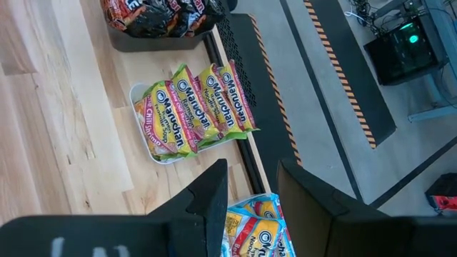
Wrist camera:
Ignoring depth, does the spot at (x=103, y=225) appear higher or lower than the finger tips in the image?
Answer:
lower
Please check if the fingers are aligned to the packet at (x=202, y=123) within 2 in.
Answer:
no
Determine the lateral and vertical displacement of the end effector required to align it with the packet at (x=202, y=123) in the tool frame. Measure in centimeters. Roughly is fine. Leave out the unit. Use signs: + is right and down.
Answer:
-6, 7
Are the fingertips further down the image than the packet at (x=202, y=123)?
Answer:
yes
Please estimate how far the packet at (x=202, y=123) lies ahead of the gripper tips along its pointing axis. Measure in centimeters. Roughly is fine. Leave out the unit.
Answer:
27
